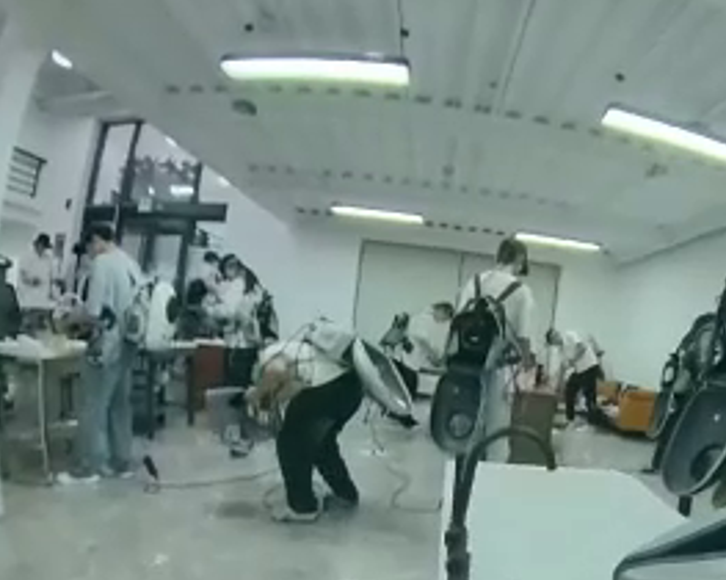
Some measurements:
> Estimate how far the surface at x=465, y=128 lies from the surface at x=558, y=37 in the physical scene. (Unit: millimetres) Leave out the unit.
1488
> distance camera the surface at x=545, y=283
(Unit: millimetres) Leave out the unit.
4958
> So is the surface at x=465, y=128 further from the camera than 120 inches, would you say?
Yes
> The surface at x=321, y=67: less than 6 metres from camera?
Yes
